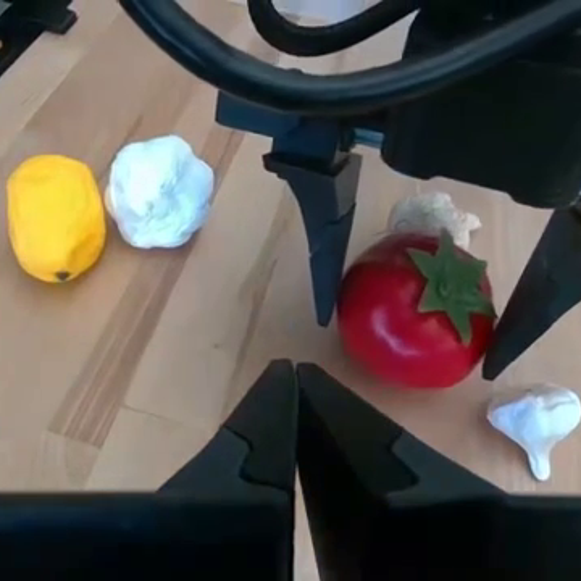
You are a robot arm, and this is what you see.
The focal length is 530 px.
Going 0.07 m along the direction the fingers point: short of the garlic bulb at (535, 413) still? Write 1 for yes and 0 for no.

1

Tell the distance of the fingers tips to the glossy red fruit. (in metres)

about 0.11 m

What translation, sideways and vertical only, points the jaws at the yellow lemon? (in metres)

0.10 m to the left; 0.01 m up

